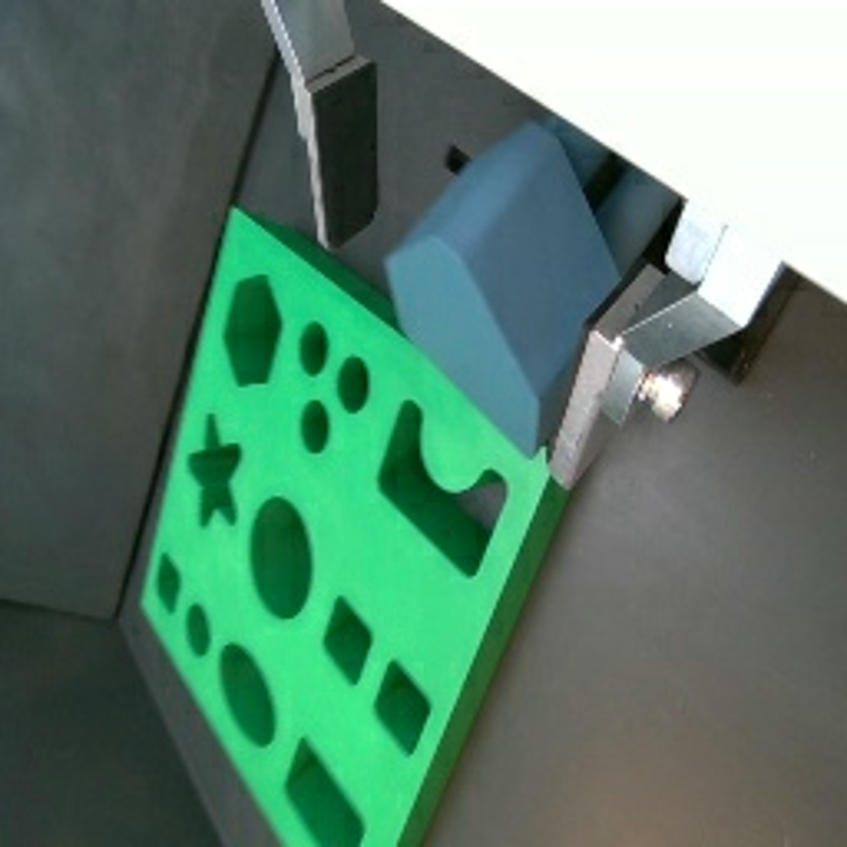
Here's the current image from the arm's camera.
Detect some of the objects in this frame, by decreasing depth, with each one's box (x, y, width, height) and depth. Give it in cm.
1. green shape sorting board: [142, 212, 424, 635]; 26.9 cm
2. blue block: [387, 122, 232, 331]; 13.8 cm

